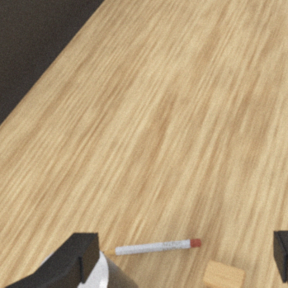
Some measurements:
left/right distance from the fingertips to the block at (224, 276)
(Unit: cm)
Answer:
2.6 cm right to line up with the block at (224, 276).
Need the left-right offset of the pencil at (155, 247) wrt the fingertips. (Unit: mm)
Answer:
Looks like 53 mm left.
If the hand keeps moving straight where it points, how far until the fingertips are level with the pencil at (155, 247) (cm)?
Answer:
26.4 cm or so.
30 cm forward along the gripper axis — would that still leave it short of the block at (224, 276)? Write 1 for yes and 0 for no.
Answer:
0
